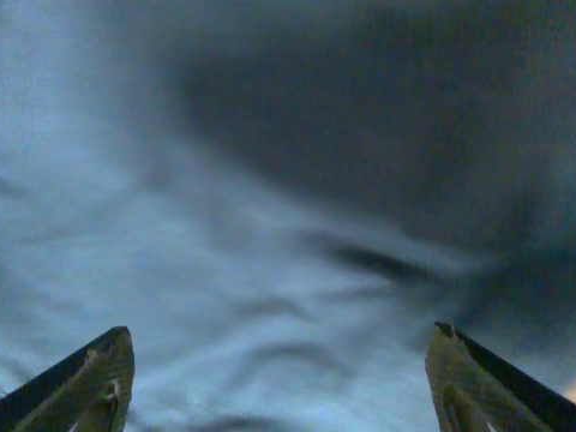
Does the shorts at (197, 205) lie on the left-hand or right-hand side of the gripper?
left

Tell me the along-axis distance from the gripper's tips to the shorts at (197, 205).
0.065 meters

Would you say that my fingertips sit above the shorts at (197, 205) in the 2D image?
no

